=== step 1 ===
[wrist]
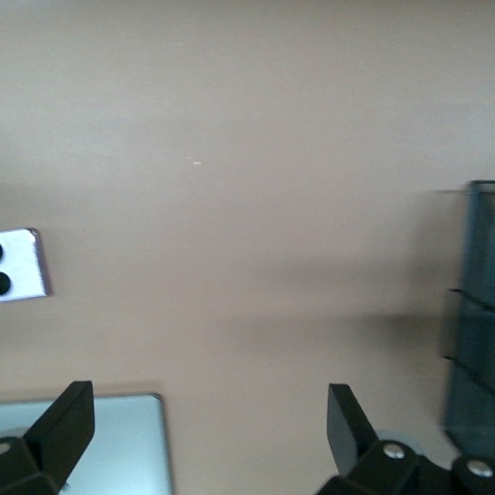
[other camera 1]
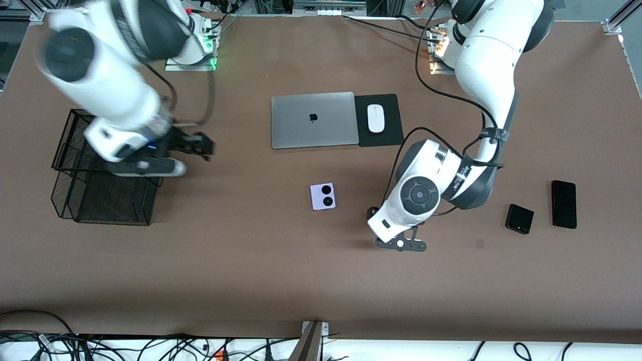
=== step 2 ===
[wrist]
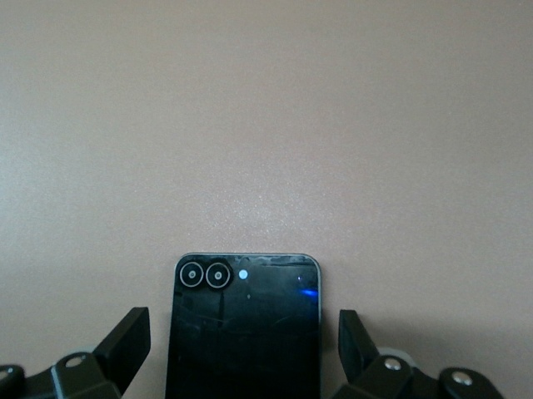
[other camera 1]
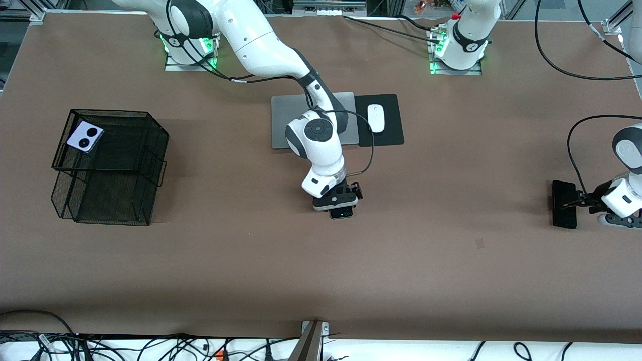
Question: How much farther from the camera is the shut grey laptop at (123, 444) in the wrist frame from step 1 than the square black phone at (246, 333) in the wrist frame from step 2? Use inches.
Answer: 14.6 inches.

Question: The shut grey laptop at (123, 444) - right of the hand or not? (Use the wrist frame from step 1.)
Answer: No.

